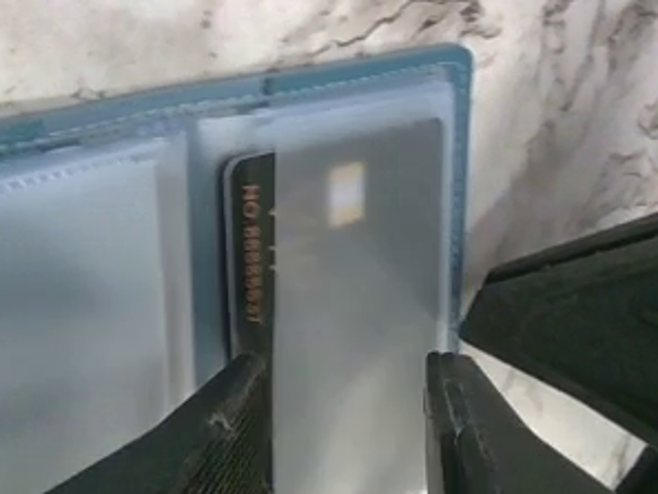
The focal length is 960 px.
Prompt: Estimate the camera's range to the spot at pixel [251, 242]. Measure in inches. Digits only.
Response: 6.6

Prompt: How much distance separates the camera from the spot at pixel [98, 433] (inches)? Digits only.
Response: 6.2

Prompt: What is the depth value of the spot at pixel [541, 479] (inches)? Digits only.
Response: 3.6

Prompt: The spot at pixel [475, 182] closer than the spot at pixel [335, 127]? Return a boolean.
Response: false

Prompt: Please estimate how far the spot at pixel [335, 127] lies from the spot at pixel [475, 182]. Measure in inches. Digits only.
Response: 2.2

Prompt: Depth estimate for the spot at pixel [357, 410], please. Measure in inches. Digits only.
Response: 7.8

